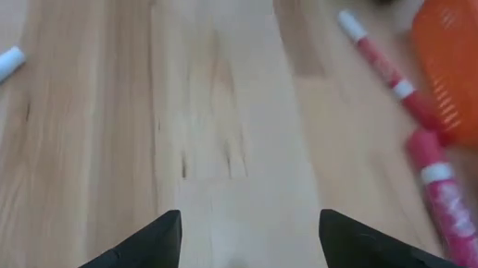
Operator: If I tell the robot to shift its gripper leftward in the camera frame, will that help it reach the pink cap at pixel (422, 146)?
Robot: no
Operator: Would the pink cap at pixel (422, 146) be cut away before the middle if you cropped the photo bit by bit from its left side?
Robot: no
